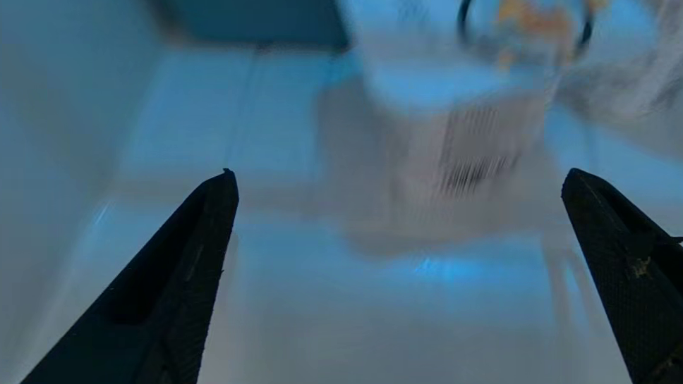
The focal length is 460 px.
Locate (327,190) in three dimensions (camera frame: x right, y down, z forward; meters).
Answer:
(-0.005, 0.000, 0.168)

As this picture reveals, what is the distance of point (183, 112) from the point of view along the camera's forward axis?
0.638ft

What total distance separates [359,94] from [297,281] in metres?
0.081

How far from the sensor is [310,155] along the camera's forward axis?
175 millimetres

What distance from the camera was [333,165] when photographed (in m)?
0.173

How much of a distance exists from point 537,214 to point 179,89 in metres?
0.153

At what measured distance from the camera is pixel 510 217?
0.528 ft

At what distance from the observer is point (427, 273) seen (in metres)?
0.151

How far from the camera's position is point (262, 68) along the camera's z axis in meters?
0.198

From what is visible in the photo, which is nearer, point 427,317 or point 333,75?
point 427,317

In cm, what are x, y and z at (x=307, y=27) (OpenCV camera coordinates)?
(-1.4, -6.8, 19.2)

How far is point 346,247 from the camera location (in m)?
0.157

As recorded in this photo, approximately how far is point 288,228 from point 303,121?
0.150 feet

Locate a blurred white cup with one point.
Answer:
[469,115]

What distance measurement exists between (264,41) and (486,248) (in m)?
0.128

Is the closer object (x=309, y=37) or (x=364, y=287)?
(x=364, y=287)

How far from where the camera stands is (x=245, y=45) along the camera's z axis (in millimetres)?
204
